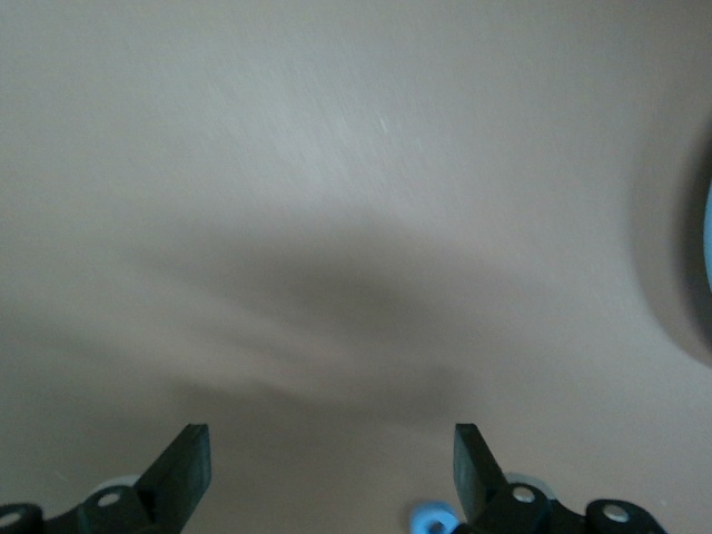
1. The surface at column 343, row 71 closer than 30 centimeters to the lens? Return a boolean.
True
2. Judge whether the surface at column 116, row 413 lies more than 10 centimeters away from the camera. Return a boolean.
True
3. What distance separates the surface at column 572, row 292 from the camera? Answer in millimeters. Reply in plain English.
From where the picture was taken, the surface at column 572, row 292 is about 216 millimeters away.
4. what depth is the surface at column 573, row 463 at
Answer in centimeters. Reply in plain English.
The z-distance from the camera to the surface at column 573, row 463 is 23.3 centimeters.
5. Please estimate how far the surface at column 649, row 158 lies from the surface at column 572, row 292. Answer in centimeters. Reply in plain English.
Going straight from the surface at column 649, row 158 to the surface at column 572, row 292 covers 7.3 centimeters.
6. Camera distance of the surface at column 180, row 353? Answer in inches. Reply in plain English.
Looking through the camera, the surface at column 180, row 353 is about 8.4 inches away.
